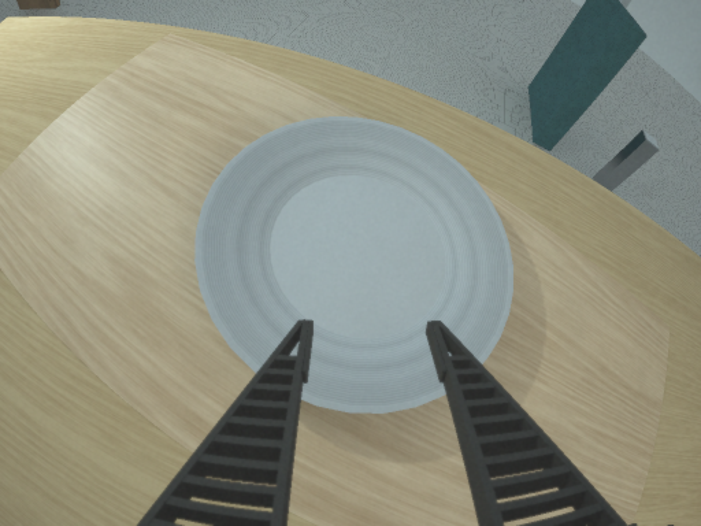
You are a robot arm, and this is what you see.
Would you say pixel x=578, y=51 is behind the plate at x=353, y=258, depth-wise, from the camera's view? Yes
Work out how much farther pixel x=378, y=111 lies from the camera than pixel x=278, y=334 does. Roughly 10.1 centimetres farther from the camera.
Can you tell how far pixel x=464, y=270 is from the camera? Roughly 22.5 centimetres.
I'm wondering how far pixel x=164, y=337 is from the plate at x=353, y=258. ~12.0 centimetres
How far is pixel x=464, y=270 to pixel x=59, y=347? Around 25.8 centimetres.
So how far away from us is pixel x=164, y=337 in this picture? 18.1 centimetres from the camera.
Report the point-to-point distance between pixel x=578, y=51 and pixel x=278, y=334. Just about 157.7 centimetres.
